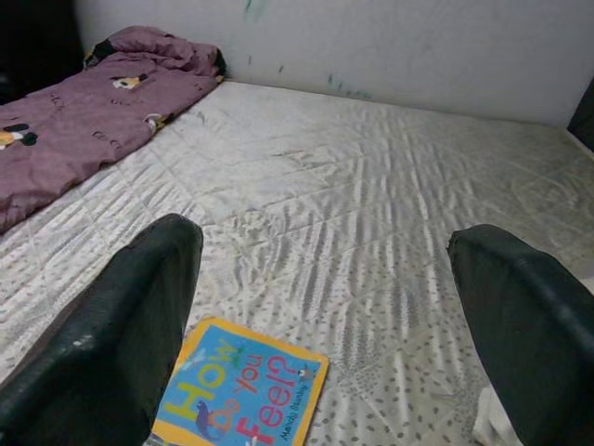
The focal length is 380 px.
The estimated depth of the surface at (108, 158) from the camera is 83.0 cm.
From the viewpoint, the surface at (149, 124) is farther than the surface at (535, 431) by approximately 89.6 cm.
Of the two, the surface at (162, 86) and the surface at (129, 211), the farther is the surface at (162, 86).
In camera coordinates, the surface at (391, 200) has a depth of 80.5 cm.
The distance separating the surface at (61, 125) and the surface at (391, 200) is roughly 79.9 cm.
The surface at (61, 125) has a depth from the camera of 92.2 cm.
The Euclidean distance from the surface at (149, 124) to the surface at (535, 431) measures 102.6 cm.
